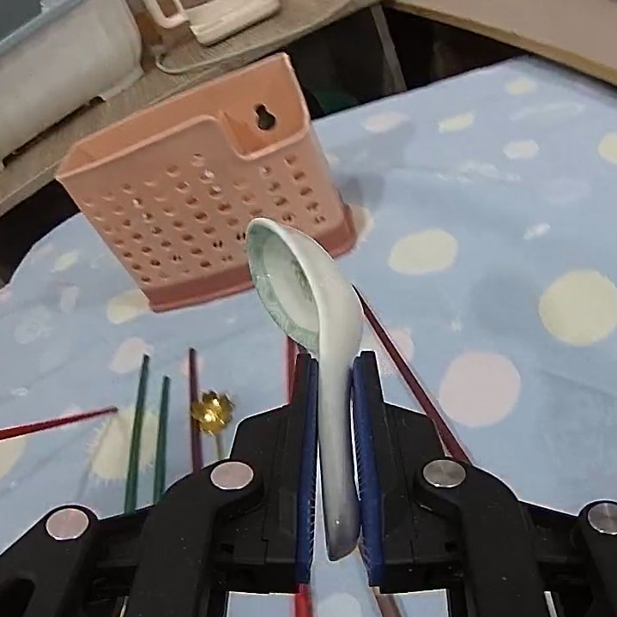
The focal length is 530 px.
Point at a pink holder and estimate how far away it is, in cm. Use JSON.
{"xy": [170, 184], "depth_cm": 35.3}
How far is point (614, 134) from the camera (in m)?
0.405
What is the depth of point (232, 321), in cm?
39.3
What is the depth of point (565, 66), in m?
0.509
